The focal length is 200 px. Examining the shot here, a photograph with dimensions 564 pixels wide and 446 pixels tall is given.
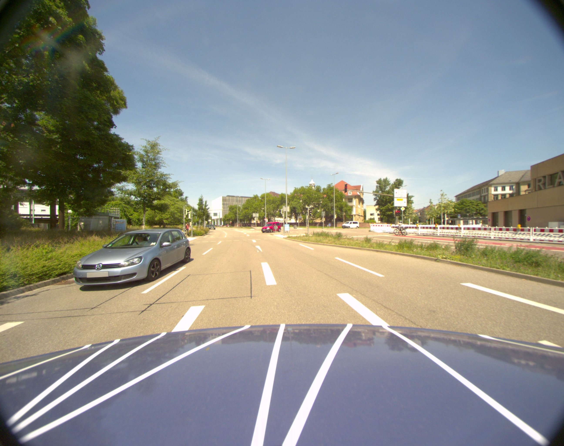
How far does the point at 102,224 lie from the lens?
2338cm

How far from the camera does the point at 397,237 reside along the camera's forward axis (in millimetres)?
19578

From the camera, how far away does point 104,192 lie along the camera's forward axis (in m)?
16.9

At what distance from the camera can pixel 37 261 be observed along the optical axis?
19.1 ft

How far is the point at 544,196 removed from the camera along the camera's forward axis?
19933 mm

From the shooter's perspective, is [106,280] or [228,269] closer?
[106,280]

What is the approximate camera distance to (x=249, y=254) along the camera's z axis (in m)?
10.7

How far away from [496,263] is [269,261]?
7886mm

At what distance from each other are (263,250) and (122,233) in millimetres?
18865

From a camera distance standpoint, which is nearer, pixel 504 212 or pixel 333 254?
pixel 333 254

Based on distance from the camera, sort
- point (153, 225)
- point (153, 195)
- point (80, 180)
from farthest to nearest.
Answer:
point (153, 225)
point (80, 180)
point (153, 195)

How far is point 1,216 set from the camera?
17438 millimetres

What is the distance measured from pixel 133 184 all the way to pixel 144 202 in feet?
3.77

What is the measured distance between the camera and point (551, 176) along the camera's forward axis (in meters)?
19.5

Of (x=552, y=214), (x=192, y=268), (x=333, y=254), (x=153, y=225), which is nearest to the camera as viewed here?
(x=192, y=268)

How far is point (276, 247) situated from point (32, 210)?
78218 millimetres

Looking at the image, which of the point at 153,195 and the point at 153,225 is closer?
the point at 153,195

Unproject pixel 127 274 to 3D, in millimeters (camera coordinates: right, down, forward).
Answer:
(-3878, 1215, 4945)

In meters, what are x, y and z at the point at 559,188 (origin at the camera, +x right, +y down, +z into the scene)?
(25.58, -3.42, 18.32)

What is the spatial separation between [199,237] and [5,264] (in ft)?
67.0

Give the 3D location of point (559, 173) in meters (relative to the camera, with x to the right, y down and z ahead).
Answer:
(25.59, -4.78, 18.37)

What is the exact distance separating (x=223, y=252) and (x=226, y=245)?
3.34m

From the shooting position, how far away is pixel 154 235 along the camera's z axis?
6.67 metres
